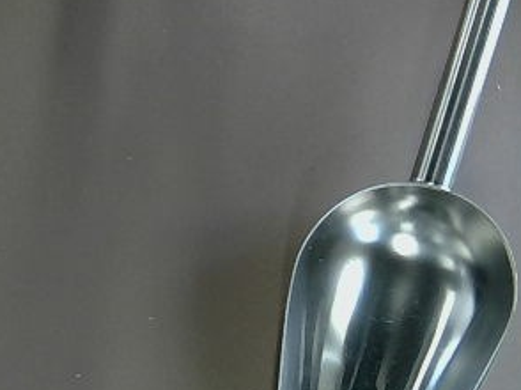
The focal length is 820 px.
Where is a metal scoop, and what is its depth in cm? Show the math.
Pixel: (404, 277)
Edge pixels: (340, 204), (514, 274)
Size in pixels = √((514 − 340)² + (274 − 204)²) = 188 px
Actual size ≈ 8.0 cm
Distance from the camera = focal length × actual size ÷ size in pixels = 820 × 8.0 ÷ 188 = 34.9 cm
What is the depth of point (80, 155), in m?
0.39
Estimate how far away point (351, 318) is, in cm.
36.8
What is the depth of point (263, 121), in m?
0.40
